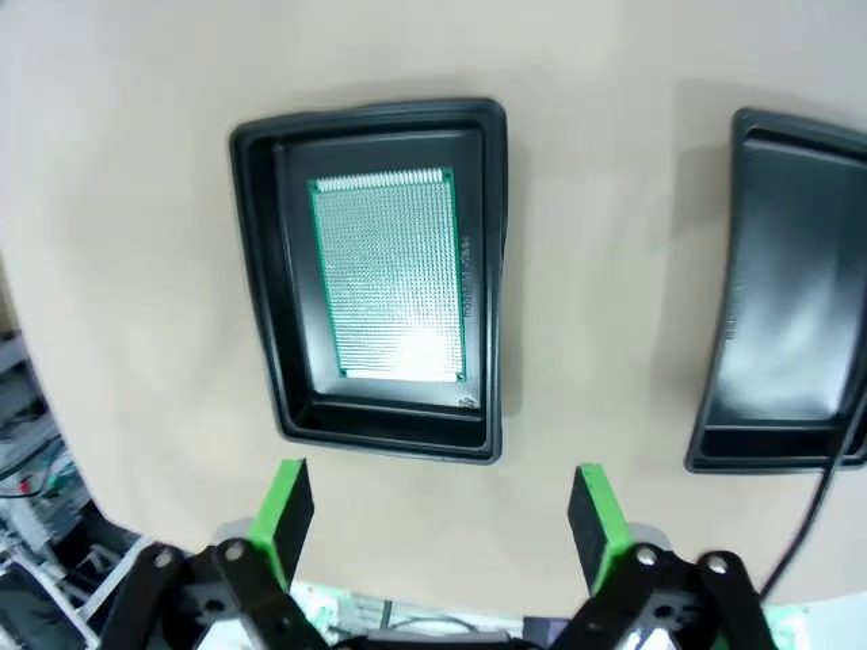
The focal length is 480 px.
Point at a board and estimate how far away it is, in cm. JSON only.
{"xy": [390, 278], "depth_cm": 26.5}
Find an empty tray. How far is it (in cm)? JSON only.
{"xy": [793, 290], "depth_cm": 21.1}
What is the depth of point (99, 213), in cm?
29.5
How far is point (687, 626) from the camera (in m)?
0.089
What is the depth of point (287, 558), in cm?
11.5
